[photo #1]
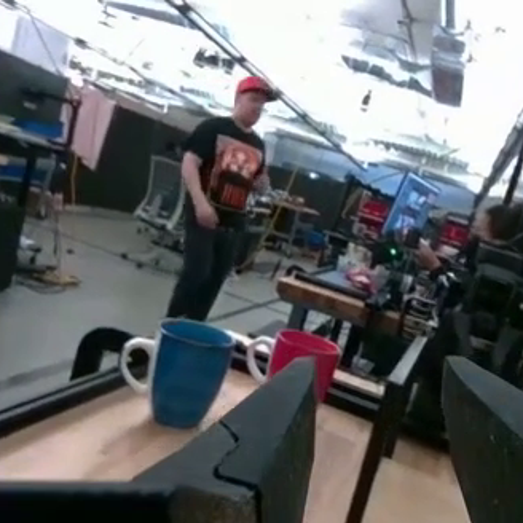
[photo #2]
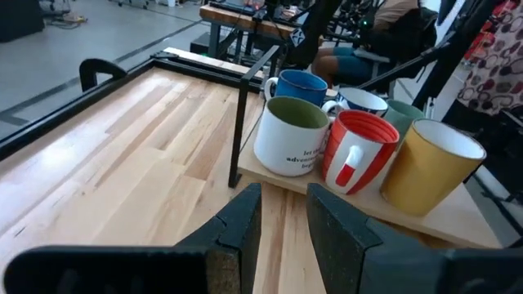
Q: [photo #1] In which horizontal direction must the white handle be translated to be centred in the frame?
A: Right
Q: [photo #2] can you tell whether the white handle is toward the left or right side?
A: Right
